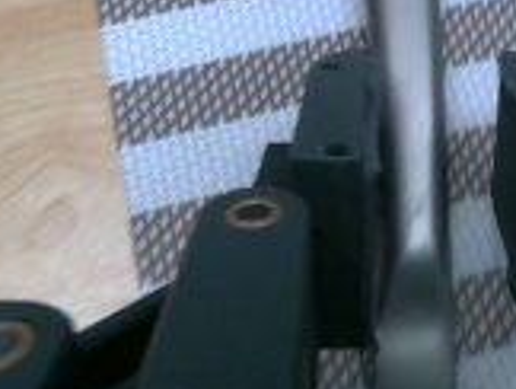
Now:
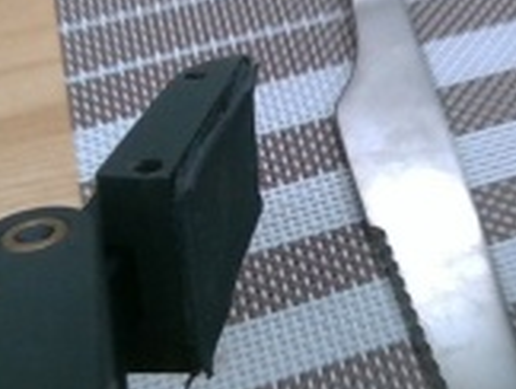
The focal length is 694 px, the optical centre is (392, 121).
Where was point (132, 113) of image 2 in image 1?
[167, 8]
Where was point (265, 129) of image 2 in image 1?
[319, 31]
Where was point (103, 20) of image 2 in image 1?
out of view
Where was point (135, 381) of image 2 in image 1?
hidden
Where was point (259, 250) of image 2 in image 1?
hidden
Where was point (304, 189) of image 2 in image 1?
hidden
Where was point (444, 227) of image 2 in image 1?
hidden
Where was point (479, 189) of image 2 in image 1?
out of view
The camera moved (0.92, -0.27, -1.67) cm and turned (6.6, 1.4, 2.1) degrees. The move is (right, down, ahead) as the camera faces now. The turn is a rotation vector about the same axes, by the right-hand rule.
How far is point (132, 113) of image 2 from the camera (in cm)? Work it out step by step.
Match in image 1: (167, 8)
Lens distortion: small
Without the rotation = (167, 8) rotated by (-6.6, -1.4, -2.1) degrees = (148, 97)
Shift in x = 148 - 132 = 16 px
Pixels from centre = 148 - 392 = -244 px
Depth = (focal length × move right - pixels from centre × move ahead) / shift = (694 × 0.92 - (-244) × (-1.67)) / 16 = (638.48 - 407.48) / 16 = 231 / 16 = 14.4 cm
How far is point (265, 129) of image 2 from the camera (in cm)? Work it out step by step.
Match in image 1: (319, 31)
Lens distortion: small
Without the rotation = (319, 31) rotated by (-6.6, -1.4, -2.1) degrees = (301, 114)
Shift in x = 301 - 265 = 36 px
Pixels from centre = 301 - 392 = -91 px
Depth = (focal length × move right - pixels from centre × move ahead) / shift = (694 × 0.92 - (-91) × (-1.67)) / 36 = (638.48 - 151.97) / 36 = 486.51 / 36 = 13.5 cm
